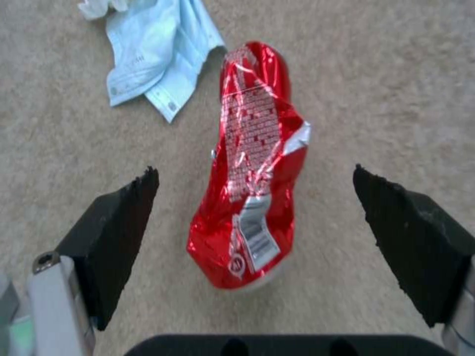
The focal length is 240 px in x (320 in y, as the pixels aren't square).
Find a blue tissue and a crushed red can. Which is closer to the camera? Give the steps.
Blue tissue: pixel (158, 64), depth: about 21.1 cm
Crushed red can: pixel (253, 163), depth: about 13.5 cm
Compare the depths: 13.5 < 21.1
Closer to the camera: crushed red can
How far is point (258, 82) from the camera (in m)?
0.140
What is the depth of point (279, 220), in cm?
14.8
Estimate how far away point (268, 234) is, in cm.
14.3
